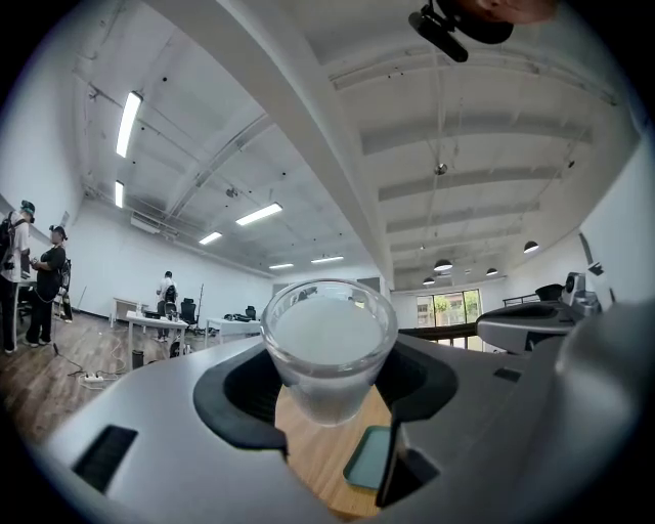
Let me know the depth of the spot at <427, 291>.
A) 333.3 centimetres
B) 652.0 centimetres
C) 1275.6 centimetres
B) 652.0 centimetres

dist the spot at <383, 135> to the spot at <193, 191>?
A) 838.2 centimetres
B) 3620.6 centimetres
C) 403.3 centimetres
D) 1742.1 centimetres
C) 403.3 centimetres

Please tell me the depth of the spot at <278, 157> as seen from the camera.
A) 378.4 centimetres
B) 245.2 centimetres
B) 245.2 centimetres

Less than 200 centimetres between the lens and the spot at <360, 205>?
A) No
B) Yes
B) Yes

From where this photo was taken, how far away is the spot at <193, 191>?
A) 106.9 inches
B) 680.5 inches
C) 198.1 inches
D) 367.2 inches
A) 106.9 inches

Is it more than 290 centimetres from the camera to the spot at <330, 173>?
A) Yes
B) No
B) No

